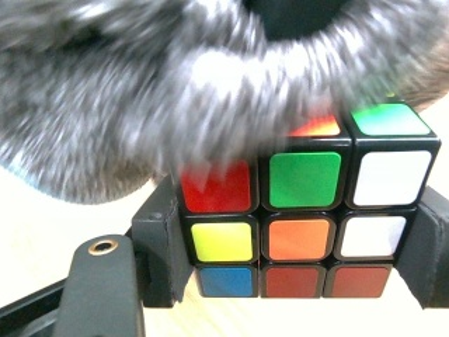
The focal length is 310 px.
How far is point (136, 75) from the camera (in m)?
0.07
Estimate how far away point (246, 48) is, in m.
0.07
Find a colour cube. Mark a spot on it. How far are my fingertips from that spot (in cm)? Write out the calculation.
Where the fingertips would meet: at (287, 186), depth: about 11.2 cm
Colour cube: at (298, 218), depth: about 7.8 cm
Ahead = object depth - fingertip depth = 7.8 - 11.2 = -3.4 cm
Right of the fingertips: about 0.0 cm
Down from the fingertips: about 0.6 cm
Straight-line distance = sqrt(ahead^2 + right^2 + down^2) = sqrt((-3.4)^2 + 0.0^2 + 0.6^2) = 3.5 cm
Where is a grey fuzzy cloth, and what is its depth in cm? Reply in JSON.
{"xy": [126, 89], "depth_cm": 7.7}
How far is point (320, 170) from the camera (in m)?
0.07
